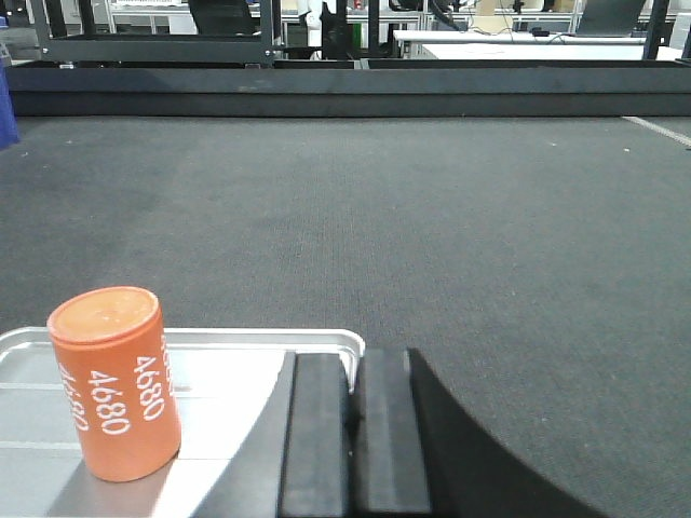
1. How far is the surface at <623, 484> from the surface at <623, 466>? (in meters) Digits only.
0.01
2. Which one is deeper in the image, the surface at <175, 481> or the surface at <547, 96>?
surface at <547, 96>
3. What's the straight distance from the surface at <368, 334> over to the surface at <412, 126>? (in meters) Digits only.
0.57
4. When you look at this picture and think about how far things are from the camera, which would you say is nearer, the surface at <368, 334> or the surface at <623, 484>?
surface at <623, 484>
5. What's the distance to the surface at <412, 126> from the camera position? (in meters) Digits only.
0.86
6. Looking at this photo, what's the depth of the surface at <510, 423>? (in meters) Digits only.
0.29
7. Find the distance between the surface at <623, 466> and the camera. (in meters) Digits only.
0.26
